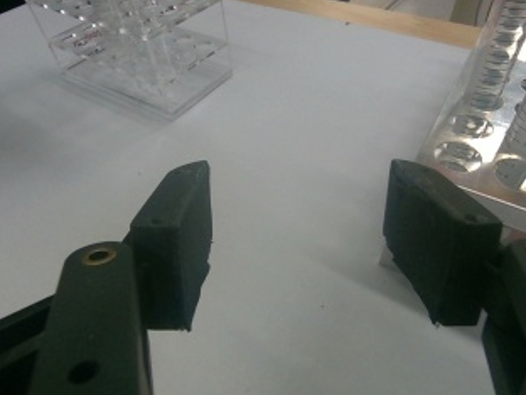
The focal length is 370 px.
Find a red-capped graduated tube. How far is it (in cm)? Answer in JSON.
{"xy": [489, 63], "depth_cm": 16.1}
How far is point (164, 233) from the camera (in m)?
0.074
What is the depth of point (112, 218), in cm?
23.4
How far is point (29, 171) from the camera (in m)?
0.266
